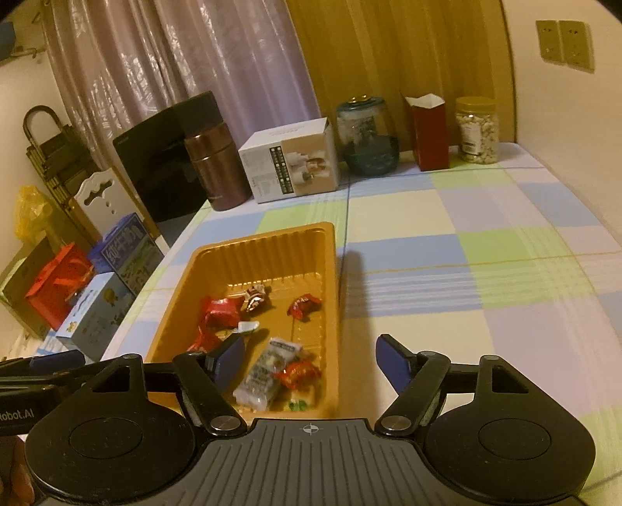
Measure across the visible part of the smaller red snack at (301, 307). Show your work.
Actual size ~ 3.8 cm
Edges: (291, 315), (316, 297)
Apparent size = sqrt((316 - 291)**2 + (315 - 297)**2) = 31 px
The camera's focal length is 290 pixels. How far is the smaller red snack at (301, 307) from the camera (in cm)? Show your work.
Distance from the camera = focal length * actual size / apparent size = 290 * 3.8 / 31 = 35.5 cm
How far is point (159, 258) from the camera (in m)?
0.986
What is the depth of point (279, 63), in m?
1.186
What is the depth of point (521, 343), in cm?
23.6
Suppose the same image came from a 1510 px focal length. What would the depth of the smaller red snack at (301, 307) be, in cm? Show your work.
Distance from the camera = focal length * actual size / apparent size = 1510 * 3.8 / 31 = 185.1 cm
